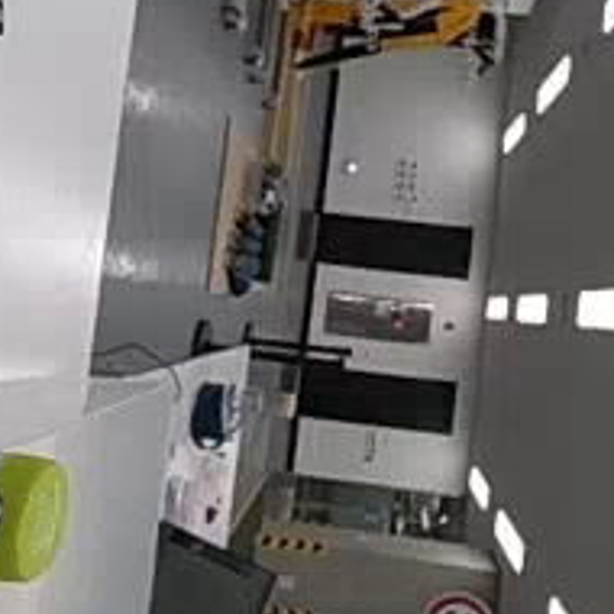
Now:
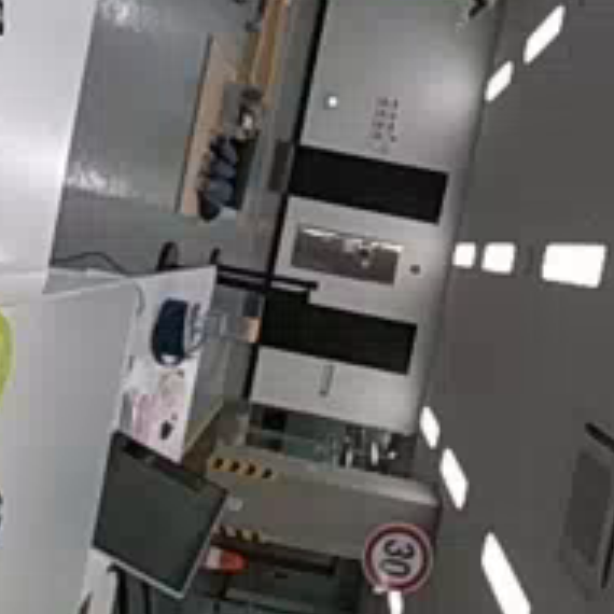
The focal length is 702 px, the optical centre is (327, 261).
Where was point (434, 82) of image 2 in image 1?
[450, 140]
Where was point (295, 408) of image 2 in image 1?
[340, 478]
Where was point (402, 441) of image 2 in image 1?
[452, 504]
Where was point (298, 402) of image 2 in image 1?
[343, 471]
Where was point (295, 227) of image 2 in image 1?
[325, 295]
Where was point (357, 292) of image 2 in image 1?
[392, 354]
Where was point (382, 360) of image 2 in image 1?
[424, 422]
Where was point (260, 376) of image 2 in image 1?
[301, 448]
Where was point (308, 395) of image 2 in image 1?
[352, 464]
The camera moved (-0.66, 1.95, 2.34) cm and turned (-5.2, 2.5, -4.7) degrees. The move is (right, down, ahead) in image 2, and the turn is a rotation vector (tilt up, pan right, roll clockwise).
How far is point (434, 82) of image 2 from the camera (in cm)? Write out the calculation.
In image 1: (450, 140)
Lens distortion: small
With the camera's turn undone = (450, 140) rotated by (5.2, -2.5, 4.7) degrees = (433, 84)
Parallax in y = 84 − 82 = 2 px, too small to triangulate
Depth by eye ≈ 817.2 cm
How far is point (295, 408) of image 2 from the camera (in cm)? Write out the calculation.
In image 1: (340, 478)
Lens distortion: small
With the camera's turn undone = (340, 478) rotated by (5.2, -2.5, 4.7) degrees = (295, 409)
Parallax in y = 409 − 408 = 1 px, too small to triangulate
Depth by eye ≈ 798.7 cm
